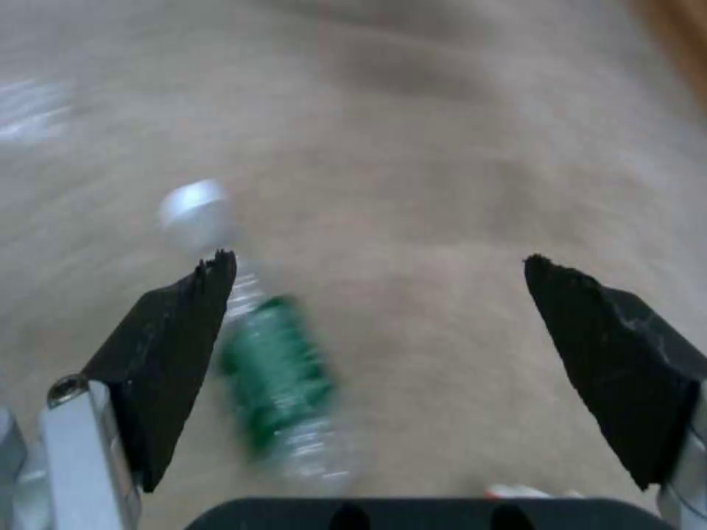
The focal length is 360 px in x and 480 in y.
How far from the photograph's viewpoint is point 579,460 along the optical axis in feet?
0.957

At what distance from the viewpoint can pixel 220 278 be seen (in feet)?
0.360

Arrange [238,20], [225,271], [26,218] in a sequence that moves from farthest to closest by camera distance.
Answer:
[238,20], [26,218], [225,271]

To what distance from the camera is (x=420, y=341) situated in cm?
29.5

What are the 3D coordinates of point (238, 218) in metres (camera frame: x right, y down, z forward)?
(-0.094, -0.030, 0.293)

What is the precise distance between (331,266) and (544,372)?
20.2 centimetres

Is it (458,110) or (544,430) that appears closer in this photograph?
(544,430)

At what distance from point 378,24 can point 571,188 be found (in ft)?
0.948

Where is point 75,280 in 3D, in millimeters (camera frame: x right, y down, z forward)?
(-186, 6, 239)

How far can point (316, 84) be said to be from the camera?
385 mm

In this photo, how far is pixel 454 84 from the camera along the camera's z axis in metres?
0.461

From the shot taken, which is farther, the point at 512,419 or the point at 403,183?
the point at 403,183

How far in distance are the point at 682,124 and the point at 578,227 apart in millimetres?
375

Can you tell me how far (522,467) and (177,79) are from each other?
389mm

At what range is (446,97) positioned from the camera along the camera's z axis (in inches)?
17.48

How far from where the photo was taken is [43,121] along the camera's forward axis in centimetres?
27.8

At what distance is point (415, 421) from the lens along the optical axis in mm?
267

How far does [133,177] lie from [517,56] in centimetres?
52.6

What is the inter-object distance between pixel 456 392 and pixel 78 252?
0.286 metres

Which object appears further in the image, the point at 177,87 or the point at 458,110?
the point at 458,110

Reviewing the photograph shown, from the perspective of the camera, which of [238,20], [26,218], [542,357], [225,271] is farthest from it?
[238,20]

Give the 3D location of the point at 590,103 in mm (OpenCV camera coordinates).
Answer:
(359, -188, 543)

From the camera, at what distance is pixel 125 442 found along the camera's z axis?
0.071 metres
